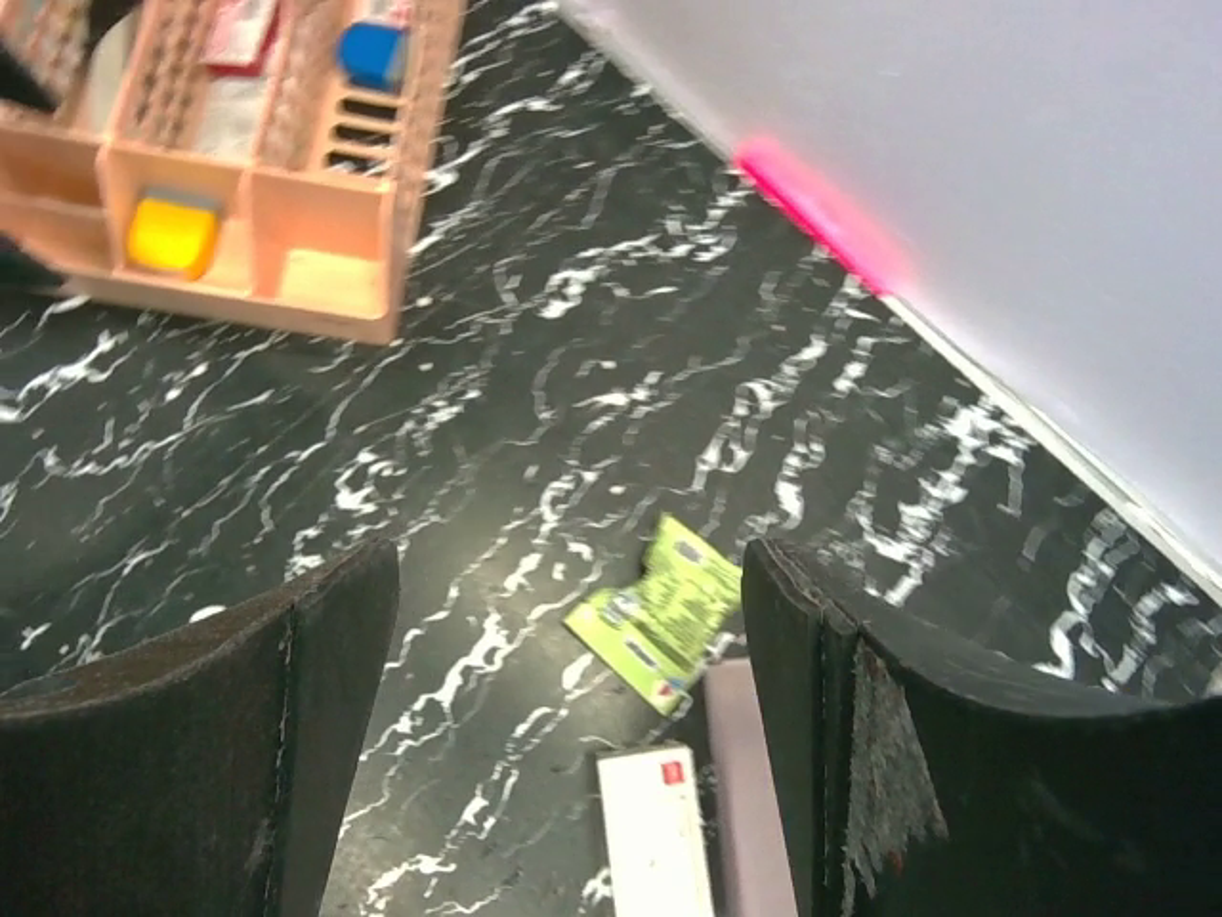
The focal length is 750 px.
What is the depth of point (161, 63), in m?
0.472
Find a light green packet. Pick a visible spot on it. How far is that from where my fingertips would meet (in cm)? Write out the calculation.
Where the fingertips would meet: pixel (571, 550), depth ≈ 14.9 cm
Light green packet: pixel (652, 629), depth ≈ 47.3 cm
Ahead = object depth − fingertip depth = 47.3 − 14.9 = 32.4 cm
Right of the fingertips ≈ 3.3 cm
Down from the fingertips ≈ 8.6 cm
Distance = √(ahead² + right² + down²) = √(32.4² + 3.3² + 8.6²) = 33.7 cm
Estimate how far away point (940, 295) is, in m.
0.565
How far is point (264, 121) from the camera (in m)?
0.446
